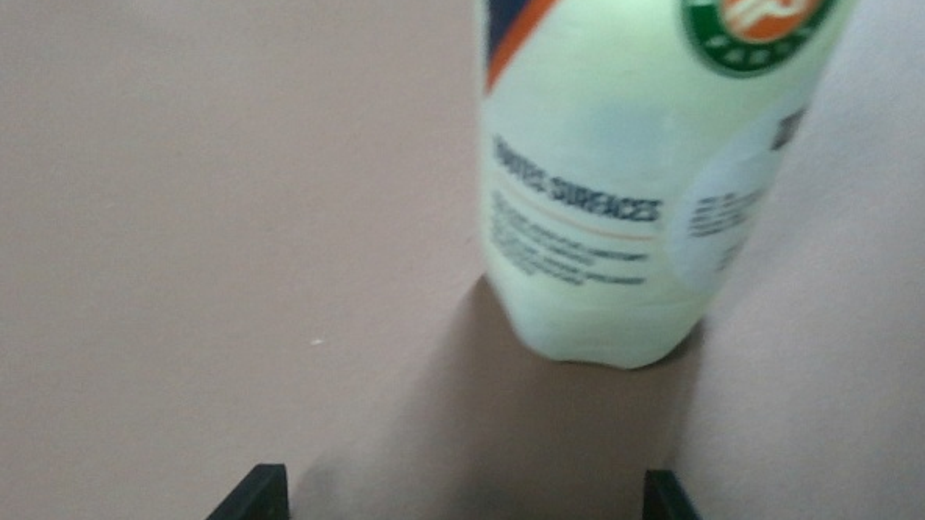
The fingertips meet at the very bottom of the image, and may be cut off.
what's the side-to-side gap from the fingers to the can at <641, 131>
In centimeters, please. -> Something like 3.5 centimeters right.
